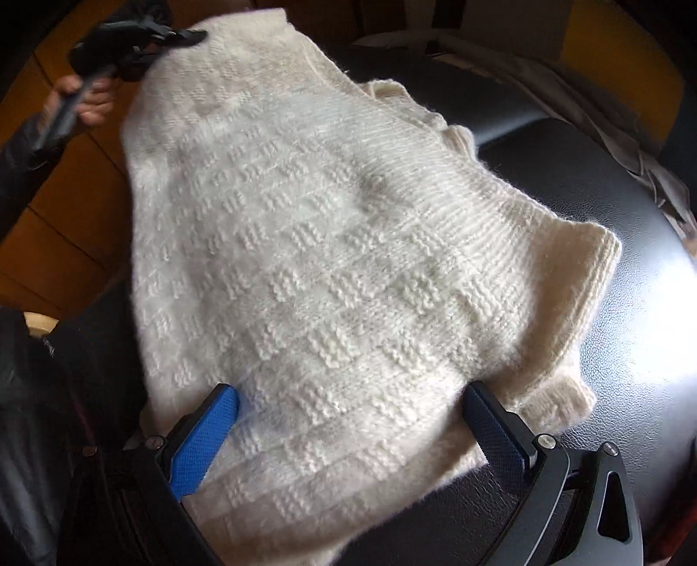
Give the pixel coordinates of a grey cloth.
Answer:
(631,144)

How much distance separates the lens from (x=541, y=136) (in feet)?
0.645

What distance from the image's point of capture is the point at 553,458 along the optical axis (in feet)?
0.171

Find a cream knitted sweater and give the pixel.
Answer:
[327,261]
